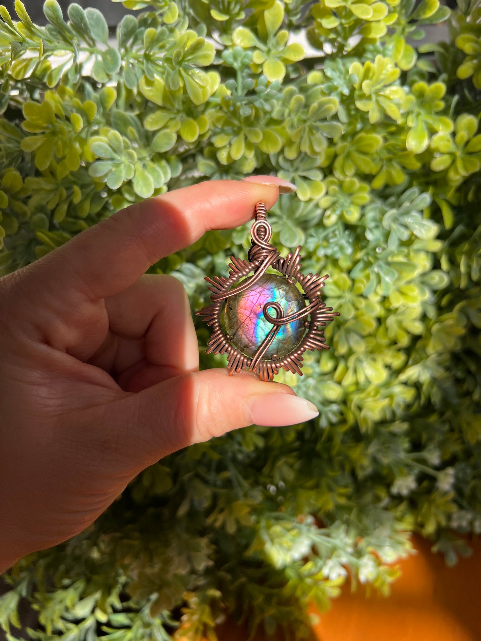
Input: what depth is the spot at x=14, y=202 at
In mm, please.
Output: 195 millimetres
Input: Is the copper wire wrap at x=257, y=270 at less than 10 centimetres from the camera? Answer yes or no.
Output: no
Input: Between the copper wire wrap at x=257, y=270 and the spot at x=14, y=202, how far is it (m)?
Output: 0.083 metres
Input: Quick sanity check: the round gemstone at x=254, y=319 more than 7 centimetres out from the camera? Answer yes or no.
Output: yes
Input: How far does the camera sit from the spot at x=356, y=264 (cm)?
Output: 21.8 centimetres
